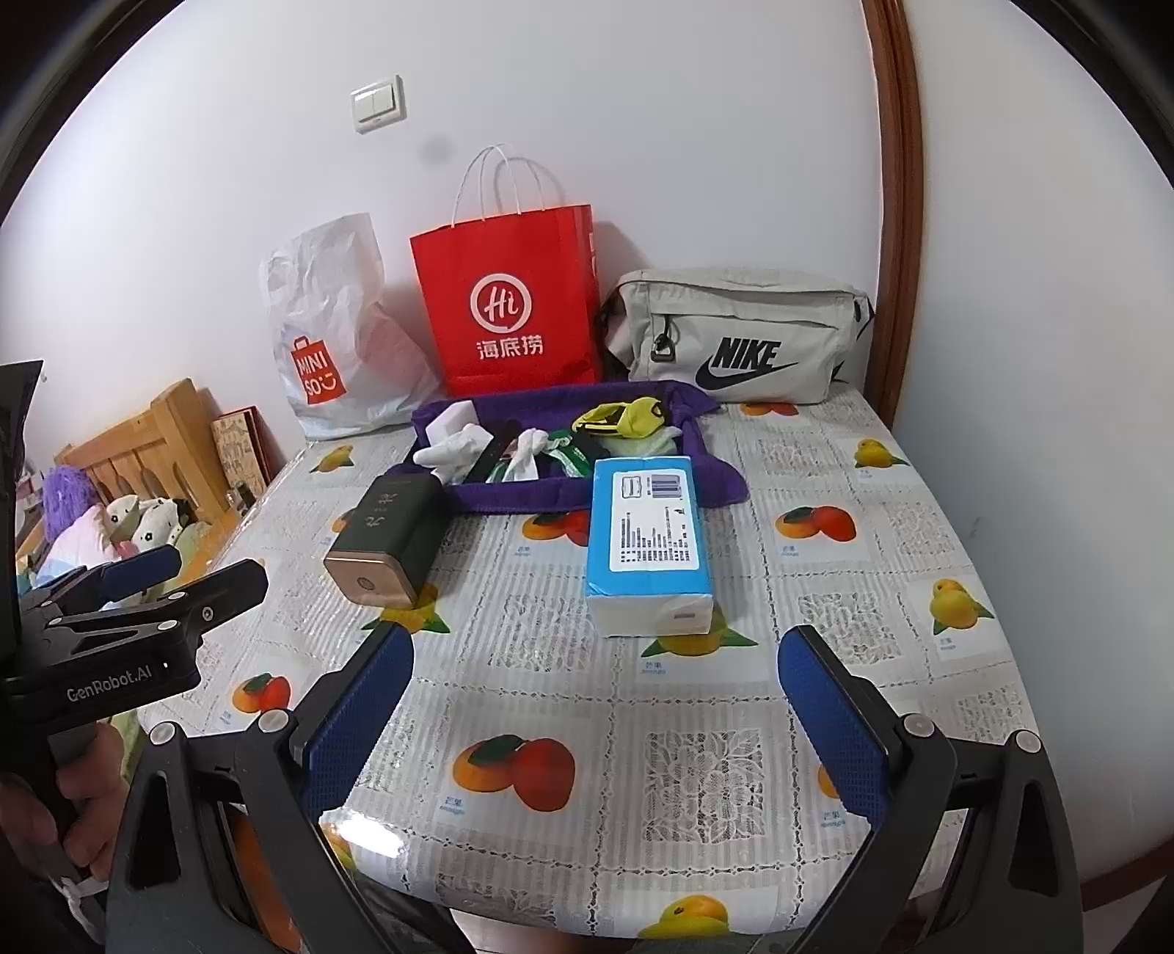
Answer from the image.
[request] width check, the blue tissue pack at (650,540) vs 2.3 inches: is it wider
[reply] yes
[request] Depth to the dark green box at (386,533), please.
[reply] 14.3 inches
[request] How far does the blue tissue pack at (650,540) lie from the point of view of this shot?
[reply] 13.2 inches
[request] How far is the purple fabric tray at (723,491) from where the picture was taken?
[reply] 17.5 inches
